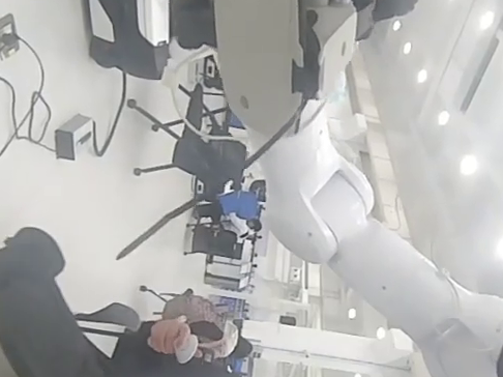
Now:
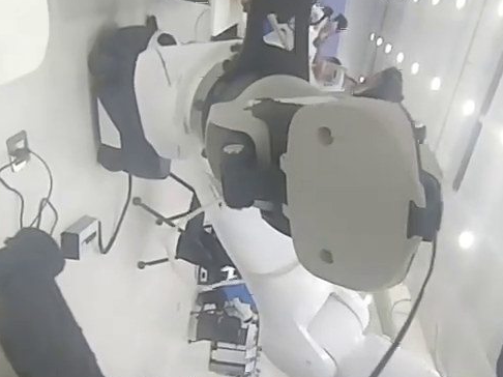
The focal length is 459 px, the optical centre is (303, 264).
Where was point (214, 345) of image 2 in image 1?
[210, 258]
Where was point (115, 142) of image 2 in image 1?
[107, 34]
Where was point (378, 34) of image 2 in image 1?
out of view
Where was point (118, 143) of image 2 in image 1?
[111, 36]
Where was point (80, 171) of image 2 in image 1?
[72, 65]
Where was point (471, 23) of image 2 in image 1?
out of view
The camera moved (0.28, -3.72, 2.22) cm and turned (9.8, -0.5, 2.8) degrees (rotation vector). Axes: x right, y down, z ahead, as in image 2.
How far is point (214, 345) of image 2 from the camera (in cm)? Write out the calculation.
Same point in image 1: (210, 258)
Lens distortion: small
Without the rotation = (210, 258) rotated by (-9.8, 0.5, -2.8) degrees = (215, 342)
Disparity in y = 342 - 345 = -3 px, too small to triangulate
Estimated depth ≈ 513.7 cm
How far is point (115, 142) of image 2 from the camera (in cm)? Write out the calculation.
Same point in image 1: (107, 34)
Lens distortion: small
Without the rotation = (107, 34) rotated by (-9.8, 0.5, -2.8) degrees = (116, 135)
Disparity in y = 135 - 142 = -7 px, too small to triangulate
Estimated depth ≈ 220.2 cm
